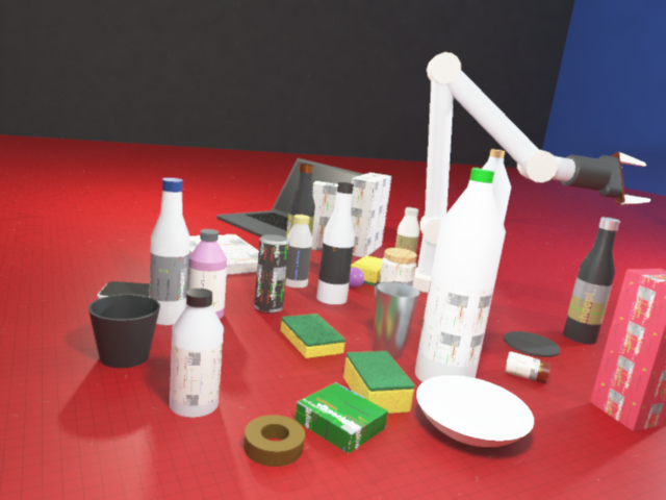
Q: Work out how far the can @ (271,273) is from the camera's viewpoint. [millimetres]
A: Along the camera's viewing axis, the can @ (271,273) is 931 mm out.
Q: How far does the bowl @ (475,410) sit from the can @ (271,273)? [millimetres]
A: Straight-line distance, the can @ (271,273) to the bowl @ (475,410): 407 mm.
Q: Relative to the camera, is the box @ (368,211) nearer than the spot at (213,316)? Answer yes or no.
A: no
